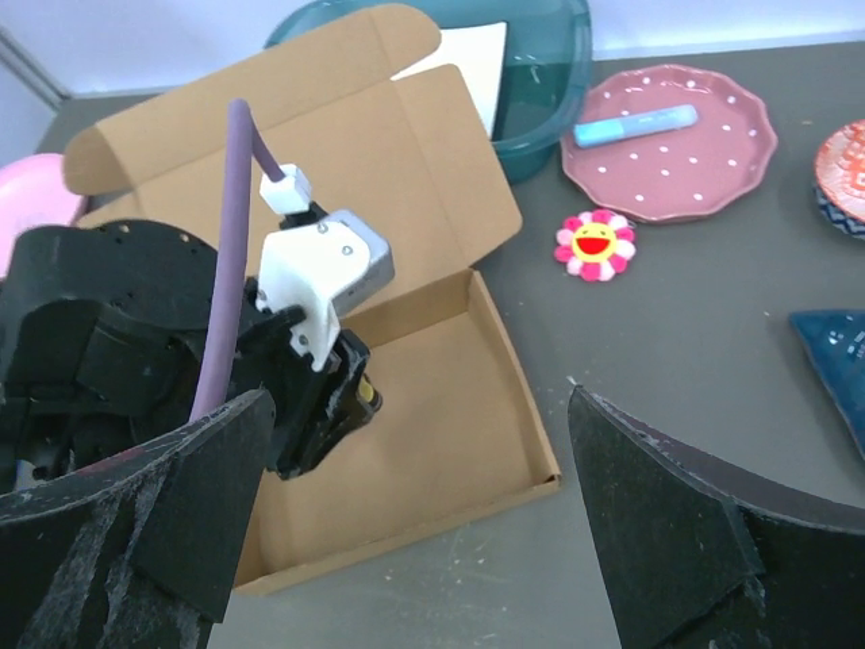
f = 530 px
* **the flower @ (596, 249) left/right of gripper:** right
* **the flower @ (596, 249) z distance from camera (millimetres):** 483
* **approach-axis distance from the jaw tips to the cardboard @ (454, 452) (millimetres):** 128
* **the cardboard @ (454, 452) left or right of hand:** right
